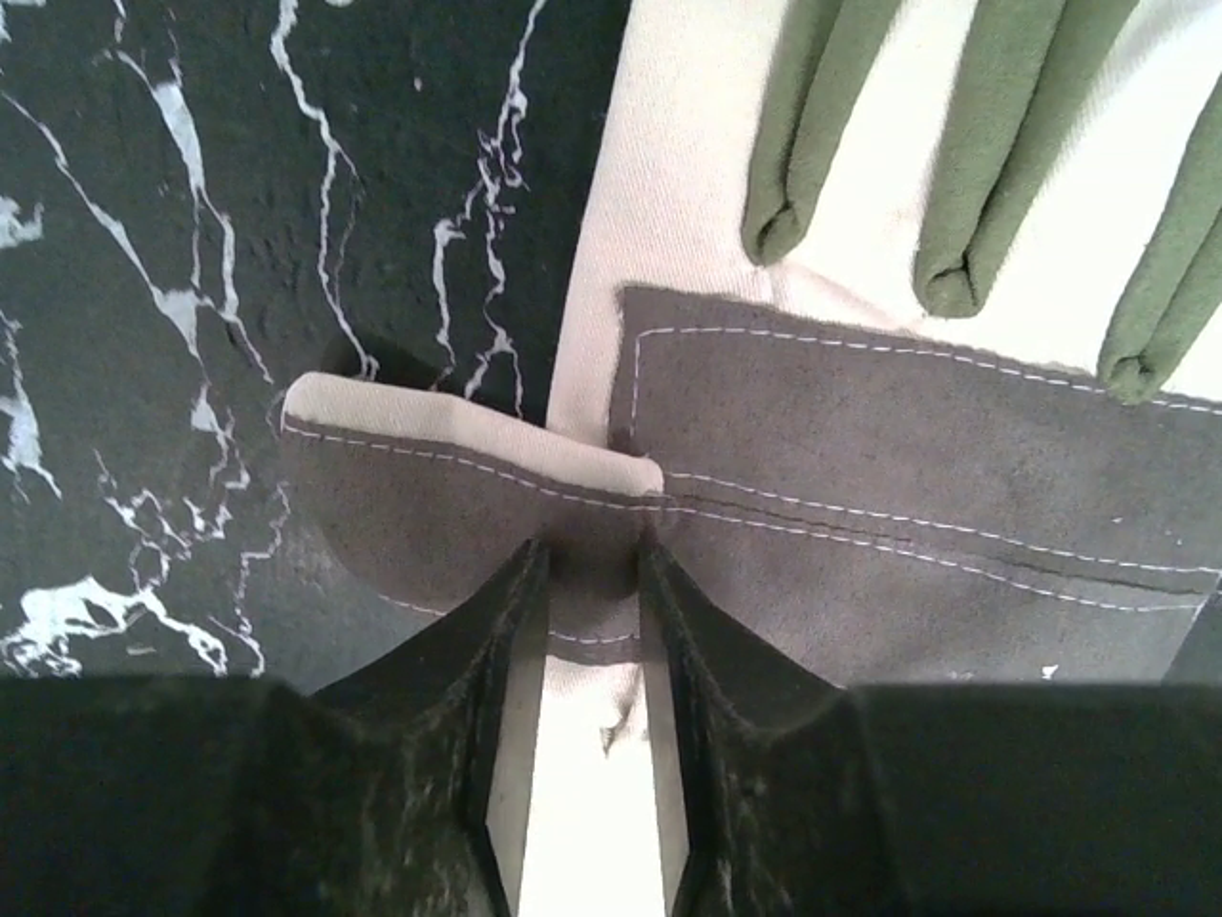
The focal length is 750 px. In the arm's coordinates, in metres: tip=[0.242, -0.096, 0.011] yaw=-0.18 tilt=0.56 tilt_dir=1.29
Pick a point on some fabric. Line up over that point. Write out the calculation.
Fabric: pixel (833, 37)
Spot straight below the gripper: (592, 559)
Gap right in the picture ≈ 0.037 m
Gap up in the picture ≈ 0.091 m
Picture right, in the arm's axes = (cos(yaw), sin(yaw)) = (cos(-0.18), sin(-0.18)) = (0.984, -0.179)
Picture up, in the arm's axes = (-sin(yaw), cos(yaw)) = (0.179, 0.984)
Move = gap right × picture right + gap up × picture up = 0.037 × (0.984, -0.179) + 0.091 × (0.179, 0.984) = (0.053, 0.083) m
Goal = tip + move = (0.242, -0.096) + (0.053, 0.083) = (0.295, -0.013) m
Length of the move = √(0.053² + 0.083²) = 0.098 m
Lined up before the move (within 0.02 m)? 0.098 ≥ 0.02, so no
